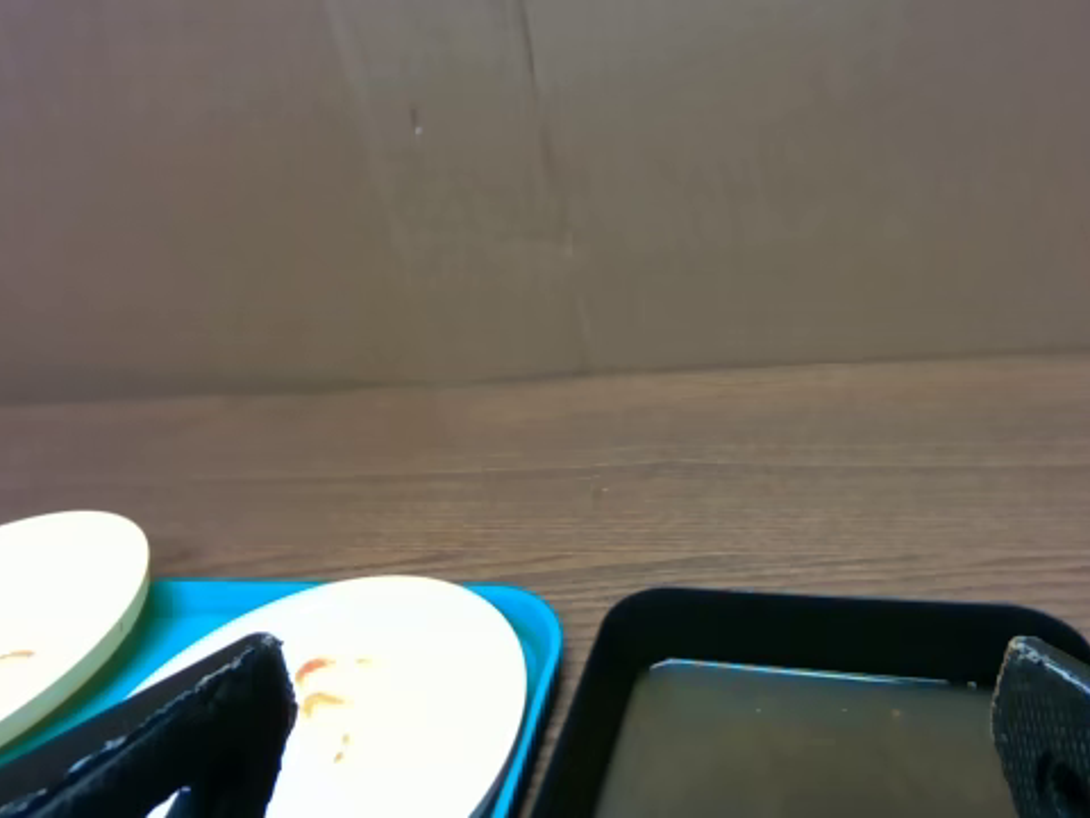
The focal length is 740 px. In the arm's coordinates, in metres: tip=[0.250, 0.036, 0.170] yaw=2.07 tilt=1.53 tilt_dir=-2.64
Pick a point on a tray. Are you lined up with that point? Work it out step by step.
Tray: at (194, 605)
Spot straight below the gripper: below the image
Error right in the image: about -0.277 m
Error up in the image: about 0.247 m
Image right, in the arm's axes = (cos(yaw), sin(yaw)) = (cos(2.07), sin(2.07)) = (-0.479, 0.878)
Image up, in the arm's axes = (-sin(yaw), cos(yaw)) = (-0.878, -0.479)
Move = error right * image right + error up * image up = -0.277 * (-0.479, 0.878) + 0.247 * (-0.878, -0.479) = (-0.084, -0.362) m
New position = tip + move = (0.250, 0.036) + (-0.084, -0.362) = (0.166, -0.326) m
Distance to move = sqrt((-0.084)^2 + (-0.362)^2) = 0.372 m
Lined up (within 0.02 m)? 0.372 >= 0.02, so no
